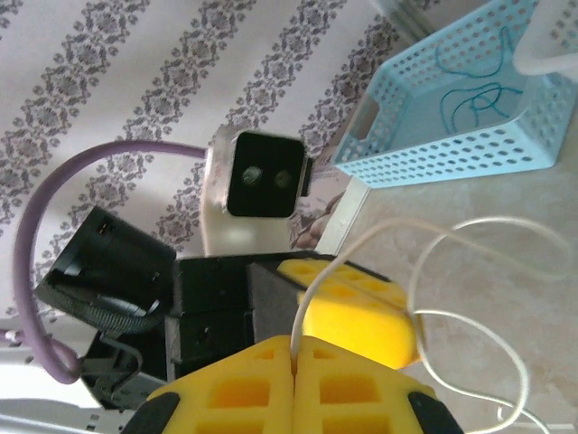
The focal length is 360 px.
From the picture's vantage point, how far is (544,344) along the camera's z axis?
269 mm

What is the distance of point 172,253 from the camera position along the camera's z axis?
0.232m

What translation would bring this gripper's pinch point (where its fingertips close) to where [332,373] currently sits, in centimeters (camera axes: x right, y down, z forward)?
(0.8, -0.5, -2.2)

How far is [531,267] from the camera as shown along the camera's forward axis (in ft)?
1.011

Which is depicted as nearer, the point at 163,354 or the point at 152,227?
the point at 163,354

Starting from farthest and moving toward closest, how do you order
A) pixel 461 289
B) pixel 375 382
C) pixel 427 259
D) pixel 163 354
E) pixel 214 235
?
1. pixel 427 259
2. pixel 461 289
3. pixel 163 354
4. pixel 214 235
5. pixel 375 382

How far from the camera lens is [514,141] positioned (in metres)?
0.323

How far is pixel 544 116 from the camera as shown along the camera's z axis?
319 millimetres

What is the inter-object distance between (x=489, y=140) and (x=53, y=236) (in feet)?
2.191

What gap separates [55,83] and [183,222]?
0.304 m

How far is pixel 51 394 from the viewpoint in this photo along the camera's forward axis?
26.6cm

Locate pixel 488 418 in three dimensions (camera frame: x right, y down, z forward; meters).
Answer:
(0.155, 0.154, 0.275)

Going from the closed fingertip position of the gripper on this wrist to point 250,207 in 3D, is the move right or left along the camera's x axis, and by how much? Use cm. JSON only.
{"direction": "left", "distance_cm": 2.0}

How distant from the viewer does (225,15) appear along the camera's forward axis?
2.022 ft

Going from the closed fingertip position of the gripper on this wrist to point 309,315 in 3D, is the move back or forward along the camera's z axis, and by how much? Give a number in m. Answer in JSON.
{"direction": "forward", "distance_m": 0.026}

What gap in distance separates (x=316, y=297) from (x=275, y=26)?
0.651 metres

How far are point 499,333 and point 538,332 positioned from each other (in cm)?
3.0

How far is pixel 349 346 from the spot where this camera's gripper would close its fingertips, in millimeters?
30

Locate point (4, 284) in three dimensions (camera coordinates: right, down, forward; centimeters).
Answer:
(-44.3, 9.9, 54.8)

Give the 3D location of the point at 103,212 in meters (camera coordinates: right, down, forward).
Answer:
(-0.111, -0.005, 0.212)

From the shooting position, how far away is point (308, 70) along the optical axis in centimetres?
68.6

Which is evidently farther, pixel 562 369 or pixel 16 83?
pixel 16 83

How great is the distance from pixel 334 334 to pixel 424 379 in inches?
10.65

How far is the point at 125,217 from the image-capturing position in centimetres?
64.2

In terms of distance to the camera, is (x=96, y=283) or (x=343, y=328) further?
(x=96, y=283)

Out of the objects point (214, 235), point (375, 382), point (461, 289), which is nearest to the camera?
point (375, 382)

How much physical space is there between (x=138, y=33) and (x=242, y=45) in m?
0.174
